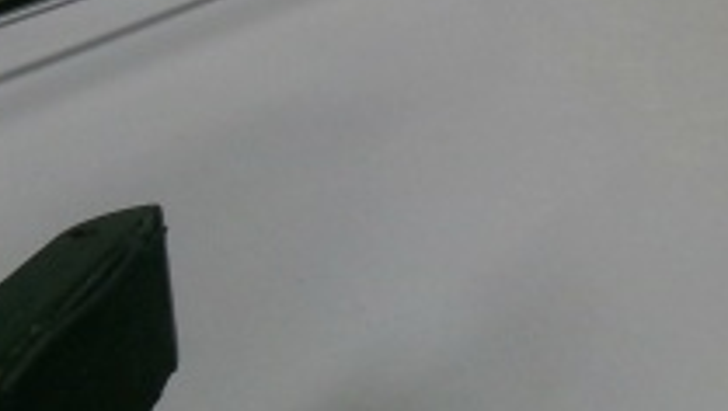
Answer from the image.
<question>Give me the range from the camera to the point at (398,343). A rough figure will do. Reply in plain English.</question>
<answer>The point at (398,343) sits about 153 millimetres away.</answer>
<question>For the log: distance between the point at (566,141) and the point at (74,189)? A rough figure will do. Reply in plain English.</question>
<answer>Best guess: 118 millimetres.</answer>
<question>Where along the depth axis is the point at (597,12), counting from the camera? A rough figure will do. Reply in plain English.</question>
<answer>The camera is 222 millimetres from the point at (597,12).</answer>
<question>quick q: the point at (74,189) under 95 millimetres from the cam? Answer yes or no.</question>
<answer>No.</answer>
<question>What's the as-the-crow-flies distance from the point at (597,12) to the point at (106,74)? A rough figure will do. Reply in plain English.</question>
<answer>My estimate is 140 millimetres.</answer>
